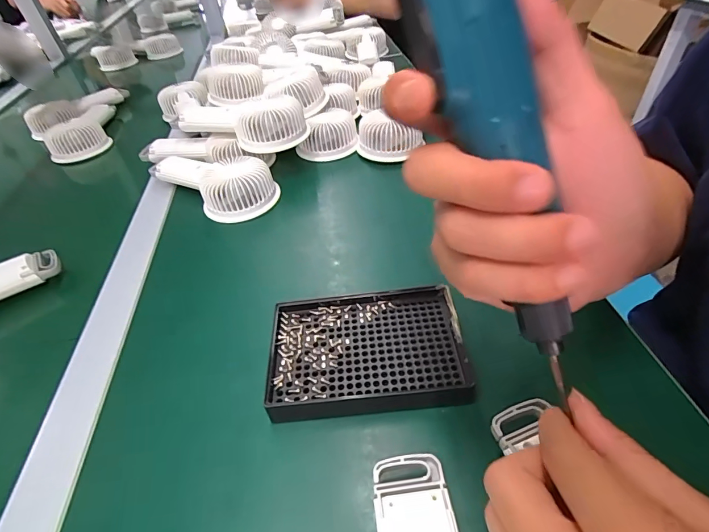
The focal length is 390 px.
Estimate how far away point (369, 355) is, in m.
0.277
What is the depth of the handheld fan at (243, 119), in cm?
49.5
